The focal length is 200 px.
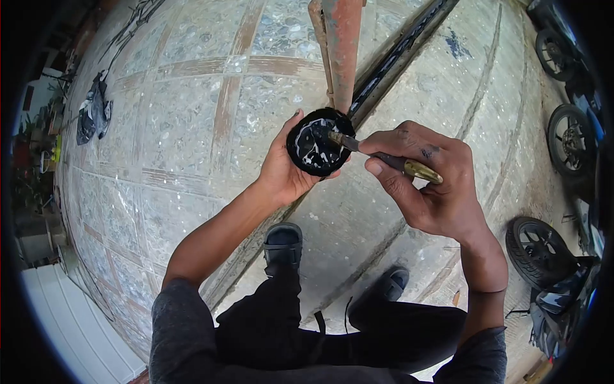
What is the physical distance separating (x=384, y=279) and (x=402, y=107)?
589 millimetres

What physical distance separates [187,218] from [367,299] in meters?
0.715

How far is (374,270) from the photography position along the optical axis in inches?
23.88

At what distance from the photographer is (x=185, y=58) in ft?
1.563

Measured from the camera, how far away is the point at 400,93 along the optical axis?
21.15 inches

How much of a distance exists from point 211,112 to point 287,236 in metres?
0.442

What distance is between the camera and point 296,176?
30.0 centimetres

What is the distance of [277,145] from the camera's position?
0.254 metres

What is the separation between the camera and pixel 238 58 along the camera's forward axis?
0.500 m

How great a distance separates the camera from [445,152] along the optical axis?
111mm

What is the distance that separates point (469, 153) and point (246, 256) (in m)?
0.750

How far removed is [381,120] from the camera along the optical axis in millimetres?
552

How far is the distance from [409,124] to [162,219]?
78.7 centimetres

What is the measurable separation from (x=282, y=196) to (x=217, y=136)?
39.2cm

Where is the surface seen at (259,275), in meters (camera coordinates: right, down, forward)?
(-0.180, 0.316, 0.627)

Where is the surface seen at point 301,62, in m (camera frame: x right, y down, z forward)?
(-0.026, -0.374, 0.518)

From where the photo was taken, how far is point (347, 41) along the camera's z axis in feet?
0.622

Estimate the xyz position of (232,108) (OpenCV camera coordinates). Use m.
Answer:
(-0.236, -0.231, 0.529)

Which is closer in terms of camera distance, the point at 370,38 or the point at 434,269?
the point at 370,38

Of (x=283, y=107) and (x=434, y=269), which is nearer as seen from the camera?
(x=283, y=107)
